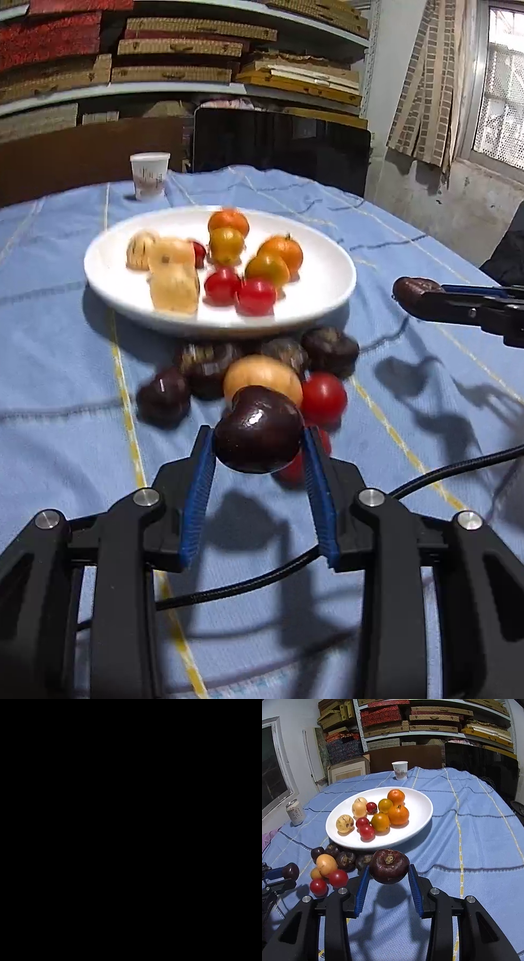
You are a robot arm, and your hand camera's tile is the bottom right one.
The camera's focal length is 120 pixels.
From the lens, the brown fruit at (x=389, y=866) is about 11.9 centimetres away.
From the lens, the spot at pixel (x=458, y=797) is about 34.5 centimetres away.
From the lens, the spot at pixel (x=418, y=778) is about 55.2 centimetres away.
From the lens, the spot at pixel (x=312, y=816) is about 40.0 centimetres away.
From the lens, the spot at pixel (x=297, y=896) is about 15.6 centimetres away.
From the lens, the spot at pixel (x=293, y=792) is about 110.7 centimetres away.
